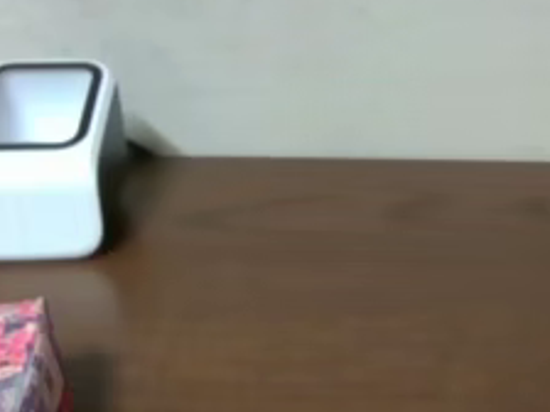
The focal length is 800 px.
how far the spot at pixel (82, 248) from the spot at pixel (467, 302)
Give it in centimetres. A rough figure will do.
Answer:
Around 22 cm
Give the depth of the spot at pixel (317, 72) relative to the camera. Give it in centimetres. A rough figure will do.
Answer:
Around 58 cm
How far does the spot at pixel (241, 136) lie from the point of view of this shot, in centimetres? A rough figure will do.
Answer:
Around 61 cm
